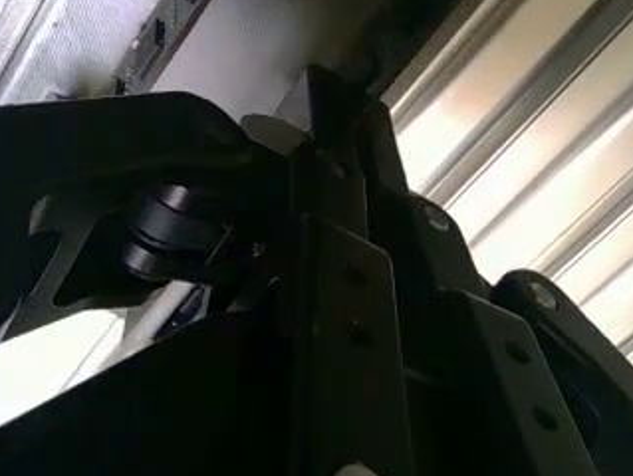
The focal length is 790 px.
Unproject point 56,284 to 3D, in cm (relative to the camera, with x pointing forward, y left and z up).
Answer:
(9.7, 3.2, -0.6)

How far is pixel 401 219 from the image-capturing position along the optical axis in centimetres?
11.9

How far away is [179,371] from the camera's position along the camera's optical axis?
80 millimetres

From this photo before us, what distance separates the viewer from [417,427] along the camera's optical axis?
3.37 inches

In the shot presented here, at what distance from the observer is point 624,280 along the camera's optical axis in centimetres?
21.1

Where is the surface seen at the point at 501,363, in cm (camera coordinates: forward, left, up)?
(8.9, -2.0, -1.4)

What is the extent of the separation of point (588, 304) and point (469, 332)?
13.3cm

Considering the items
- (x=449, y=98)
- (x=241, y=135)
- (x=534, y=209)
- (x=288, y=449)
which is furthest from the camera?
(x=534, y=209)

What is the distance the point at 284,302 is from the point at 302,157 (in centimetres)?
3.6

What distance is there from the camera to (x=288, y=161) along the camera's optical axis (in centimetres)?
11.7

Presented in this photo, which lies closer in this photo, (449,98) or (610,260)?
(449,98)

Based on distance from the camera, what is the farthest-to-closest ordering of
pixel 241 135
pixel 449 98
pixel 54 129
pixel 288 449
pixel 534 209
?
pixel 534 209 > pixel 449 98 > pixel 241 135 > pixel 54 129 > pixel 288 449

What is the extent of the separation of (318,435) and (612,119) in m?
0.138

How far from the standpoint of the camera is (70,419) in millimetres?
71

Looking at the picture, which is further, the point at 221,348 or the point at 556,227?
the point at 556,227

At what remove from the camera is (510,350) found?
0.094 meters

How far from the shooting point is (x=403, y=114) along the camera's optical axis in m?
0.175

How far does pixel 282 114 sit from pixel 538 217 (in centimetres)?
7.7

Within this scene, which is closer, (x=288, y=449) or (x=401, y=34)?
(x=288, y=449)

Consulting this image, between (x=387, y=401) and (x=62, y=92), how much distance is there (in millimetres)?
108

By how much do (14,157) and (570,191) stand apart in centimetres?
14.2

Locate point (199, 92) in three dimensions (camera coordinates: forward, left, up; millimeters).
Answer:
(159, 24, 30)

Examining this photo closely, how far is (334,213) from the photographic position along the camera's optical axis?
10.7cm
